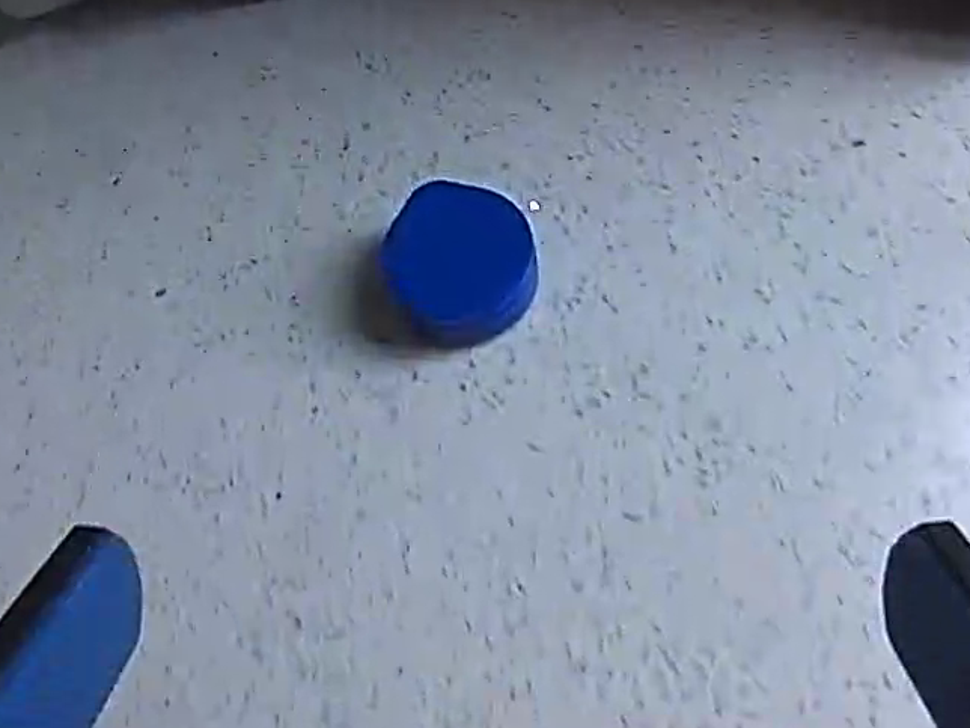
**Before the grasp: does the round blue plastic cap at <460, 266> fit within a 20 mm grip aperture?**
No

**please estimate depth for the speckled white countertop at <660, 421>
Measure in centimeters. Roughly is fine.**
25 cm, roughly.

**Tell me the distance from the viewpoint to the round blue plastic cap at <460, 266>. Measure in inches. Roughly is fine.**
It's 10 in away.

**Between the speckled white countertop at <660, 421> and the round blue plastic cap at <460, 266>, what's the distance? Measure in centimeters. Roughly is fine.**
Just about 7 cm.

